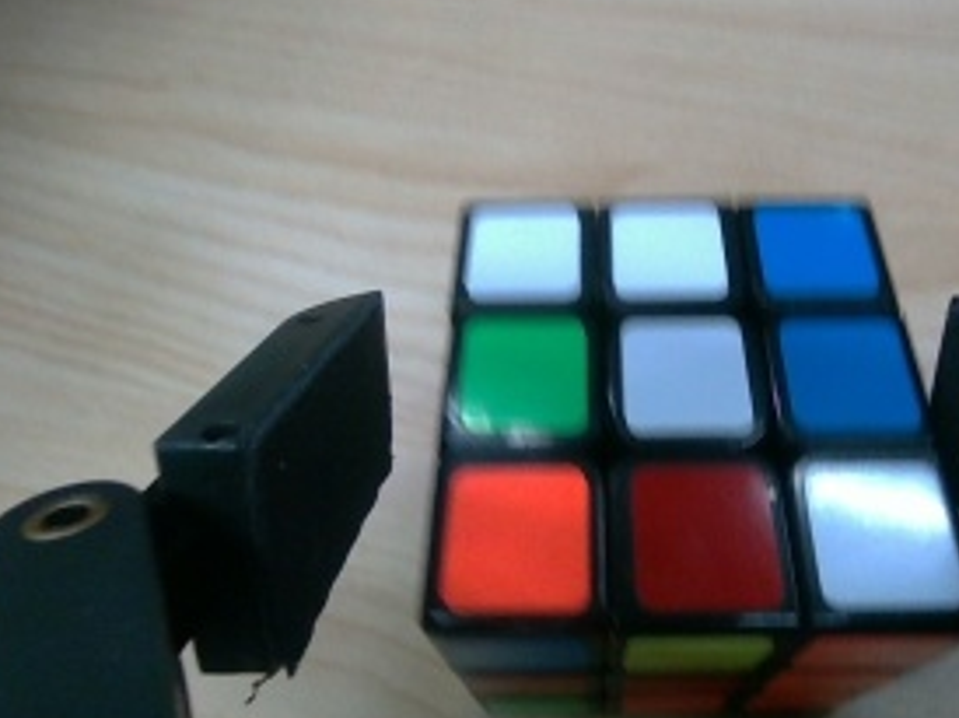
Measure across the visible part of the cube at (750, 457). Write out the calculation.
Physical size ≈ 5.3 cm
Edges: (442, 457), (932, 457)
Apparent size = 932 - 442 = 490 px
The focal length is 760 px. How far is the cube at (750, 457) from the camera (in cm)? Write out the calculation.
Distance from the camera = focal length * physical size / apparent size = 760 * 5.3 / 490 = 8.2 cm
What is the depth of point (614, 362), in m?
0.089
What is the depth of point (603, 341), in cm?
9.2
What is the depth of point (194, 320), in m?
0.163
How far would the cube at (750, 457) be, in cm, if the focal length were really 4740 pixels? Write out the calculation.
Distance from the camera = focal length * physical size / apparent size = 4740 * 5.3 / 490 = 51.3 cm
